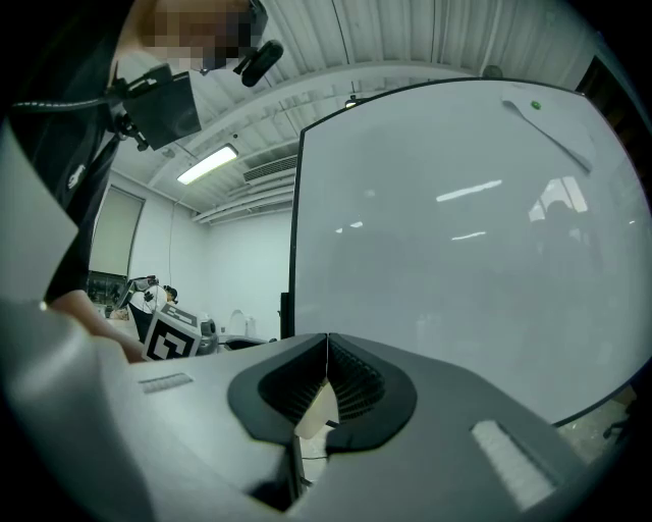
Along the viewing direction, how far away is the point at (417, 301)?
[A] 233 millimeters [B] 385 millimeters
[A] 233 millimeters
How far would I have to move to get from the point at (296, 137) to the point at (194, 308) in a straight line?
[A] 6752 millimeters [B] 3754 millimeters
[B] 3754 millimeters
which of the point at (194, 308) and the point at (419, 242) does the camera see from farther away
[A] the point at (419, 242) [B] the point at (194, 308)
[B] the point at (194, 308)
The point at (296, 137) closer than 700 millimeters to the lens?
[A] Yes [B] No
[B] No
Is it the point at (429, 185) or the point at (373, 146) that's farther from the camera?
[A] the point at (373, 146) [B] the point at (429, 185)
[A] the point at (373, 146)
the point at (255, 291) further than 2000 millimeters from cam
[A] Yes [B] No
[A] Yes
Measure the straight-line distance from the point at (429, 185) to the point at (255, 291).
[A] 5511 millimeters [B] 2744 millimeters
[B] 2744 millimeters
